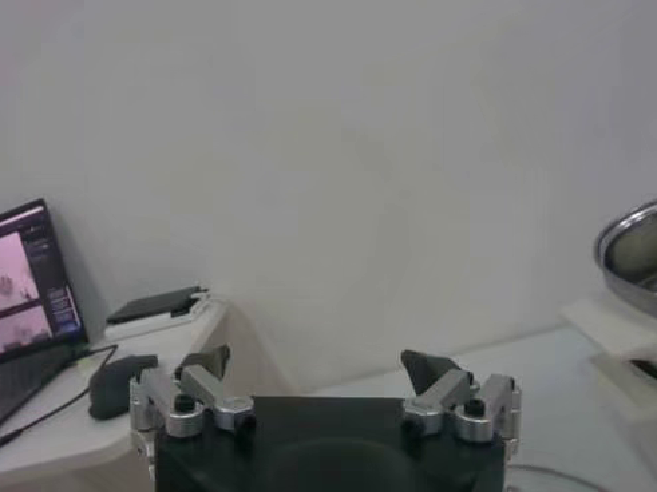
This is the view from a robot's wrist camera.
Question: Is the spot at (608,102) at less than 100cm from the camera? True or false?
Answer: true

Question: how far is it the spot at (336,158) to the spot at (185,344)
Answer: 339mm

